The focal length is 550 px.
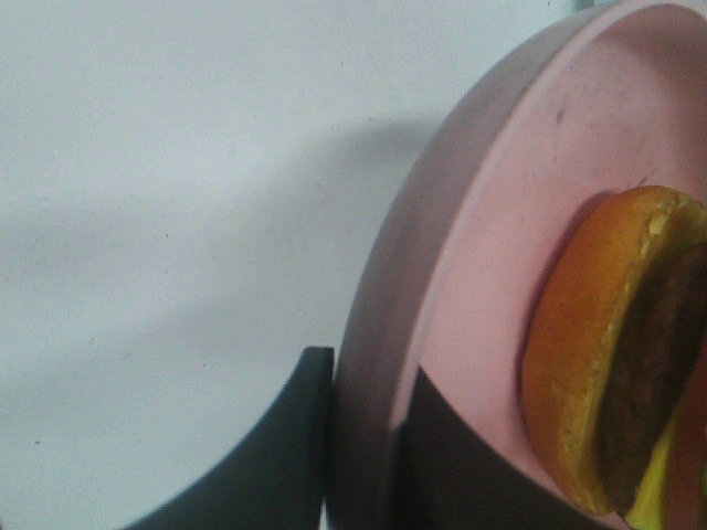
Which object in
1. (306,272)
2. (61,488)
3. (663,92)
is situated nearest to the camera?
(663,92)

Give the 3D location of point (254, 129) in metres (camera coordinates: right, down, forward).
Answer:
(-0.043, -0.049, 0.238)

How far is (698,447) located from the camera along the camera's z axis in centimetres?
12.7

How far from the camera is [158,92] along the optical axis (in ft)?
0.696

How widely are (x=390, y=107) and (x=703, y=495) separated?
0.207 meters

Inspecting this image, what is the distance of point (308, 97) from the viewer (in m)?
0.250

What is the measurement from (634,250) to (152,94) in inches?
6.82

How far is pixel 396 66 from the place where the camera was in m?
0.275

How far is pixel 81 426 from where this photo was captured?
0.730 feet

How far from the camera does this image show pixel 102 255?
21.3 cm

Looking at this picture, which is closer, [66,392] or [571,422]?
[571,422]

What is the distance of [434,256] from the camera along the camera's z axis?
0.279 ft

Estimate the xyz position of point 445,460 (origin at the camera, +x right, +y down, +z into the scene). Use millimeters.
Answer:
(12, 29, 74)

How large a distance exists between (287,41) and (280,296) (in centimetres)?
11.6

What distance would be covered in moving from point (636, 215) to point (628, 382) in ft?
0.141

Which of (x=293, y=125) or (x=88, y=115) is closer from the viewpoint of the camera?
(x=88, y=115)

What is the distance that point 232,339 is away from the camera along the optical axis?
254 mm

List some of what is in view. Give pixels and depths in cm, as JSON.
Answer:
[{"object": "burger", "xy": [620, 354], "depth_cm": 14.1}, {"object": "table", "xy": [166, 166], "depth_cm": 21.9}, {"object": "pink plate", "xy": [486, 277], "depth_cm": 14.2}]
